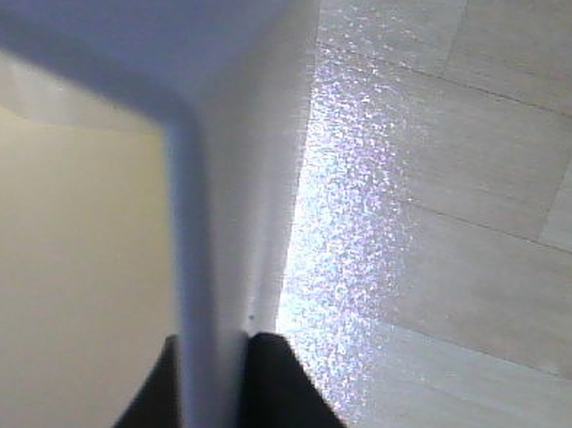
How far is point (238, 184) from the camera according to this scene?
8.4 cm

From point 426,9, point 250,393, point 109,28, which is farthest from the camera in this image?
point 426,9

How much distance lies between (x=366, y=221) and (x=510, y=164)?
0.483ft

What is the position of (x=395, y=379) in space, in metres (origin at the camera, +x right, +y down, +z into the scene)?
(0.113, 0.172, 0.766)

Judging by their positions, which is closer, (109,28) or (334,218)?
(109,28)

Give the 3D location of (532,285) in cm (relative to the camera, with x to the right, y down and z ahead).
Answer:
(24.4, 7.1, 74.6)

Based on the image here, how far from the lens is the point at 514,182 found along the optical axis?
727 millimetres

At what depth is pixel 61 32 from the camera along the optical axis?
6.2cm

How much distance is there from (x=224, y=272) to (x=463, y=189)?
2.218 feet

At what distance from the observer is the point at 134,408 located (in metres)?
0.09

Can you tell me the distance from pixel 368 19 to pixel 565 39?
0.18 metres

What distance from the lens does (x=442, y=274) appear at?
745 millimetres

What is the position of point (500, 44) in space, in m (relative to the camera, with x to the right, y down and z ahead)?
(0.202, -0.161, 0.703)

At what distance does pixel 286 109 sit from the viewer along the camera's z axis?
0.14m

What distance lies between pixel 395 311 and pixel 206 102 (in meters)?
0.71

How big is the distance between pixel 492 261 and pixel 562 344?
0.11 meters

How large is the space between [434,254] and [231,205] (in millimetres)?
680

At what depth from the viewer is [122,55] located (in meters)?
0.06

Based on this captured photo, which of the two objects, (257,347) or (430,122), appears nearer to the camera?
(257,347)

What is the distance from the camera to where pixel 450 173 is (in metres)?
0.73

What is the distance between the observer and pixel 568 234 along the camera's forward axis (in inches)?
28.97

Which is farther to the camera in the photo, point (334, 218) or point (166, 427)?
point (334, 218)

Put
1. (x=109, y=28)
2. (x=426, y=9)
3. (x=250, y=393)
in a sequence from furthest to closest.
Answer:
(x=426, y=9) → (x=250, y=393) → (x=109, y=28)
